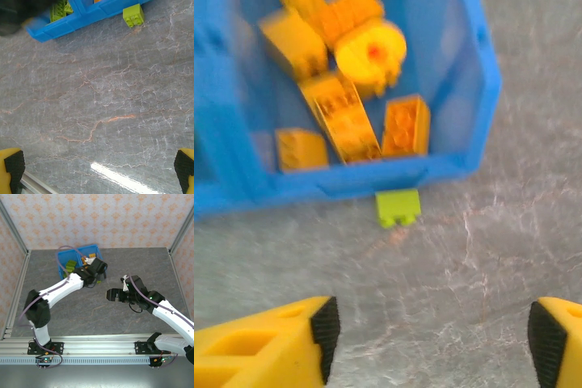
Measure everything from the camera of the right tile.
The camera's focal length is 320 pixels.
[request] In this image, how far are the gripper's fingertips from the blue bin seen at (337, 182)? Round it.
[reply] 5 in
